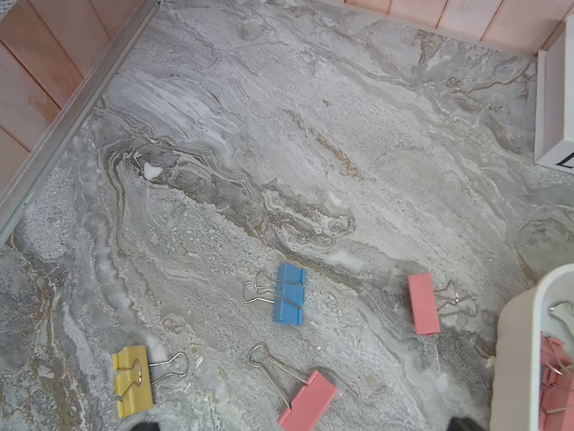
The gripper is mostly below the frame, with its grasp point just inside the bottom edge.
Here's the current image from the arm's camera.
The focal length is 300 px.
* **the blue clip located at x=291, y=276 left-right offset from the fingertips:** 0.4in to the left.
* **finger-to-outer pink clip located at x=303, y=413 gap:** 6.5in.
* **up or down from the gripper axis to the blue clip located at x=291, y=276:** Down.
